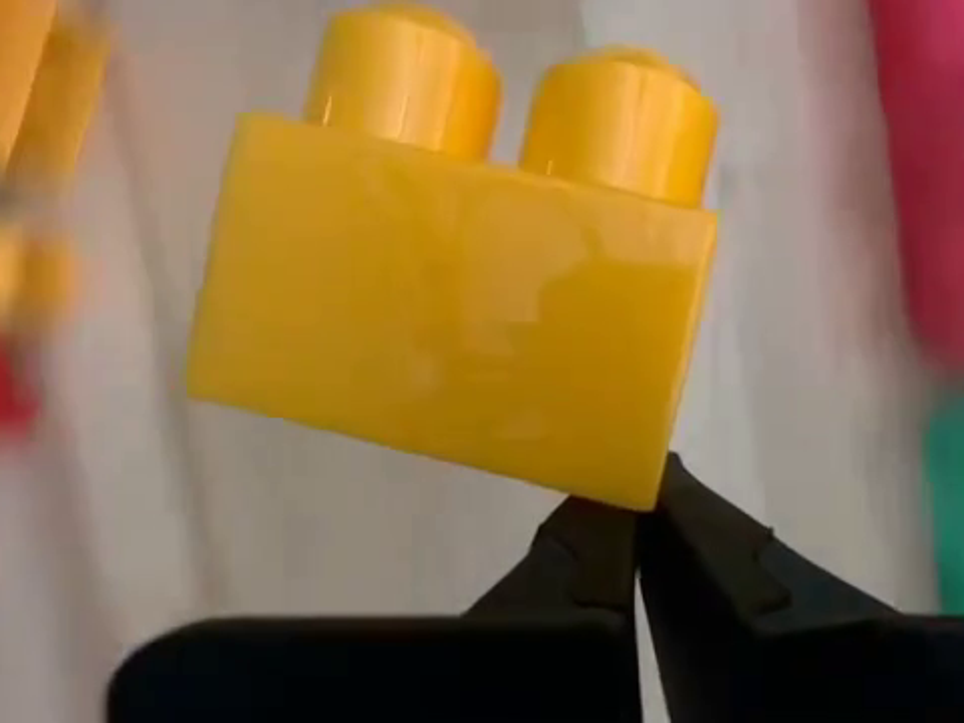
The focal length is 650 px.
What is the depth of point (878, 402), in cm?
29.4
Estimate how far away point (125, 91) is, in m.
0.25
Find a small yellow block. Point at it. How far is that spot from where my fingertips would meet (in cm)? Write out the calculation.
Where the fingertips would meet: pixel (637, 475), depth ≈ 10.9 cm
Small yellow block: pixel (61, 103), depth ≈ 23.7 cm
Ahead = object depth - fingertip depth = 23.7 - 10.9 = 12.8 cm
Right of the fingertips ≈ -19.9 cm
Down from the fingertips ≈ -11.5 cm
Total distance = sqrt(ahead^2 + right^2 + down^2) = sqrt(12.8^2 + (-19.9)^2 + (-11.5)^2) = 26.3 cm
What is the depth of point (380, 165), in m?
0.08
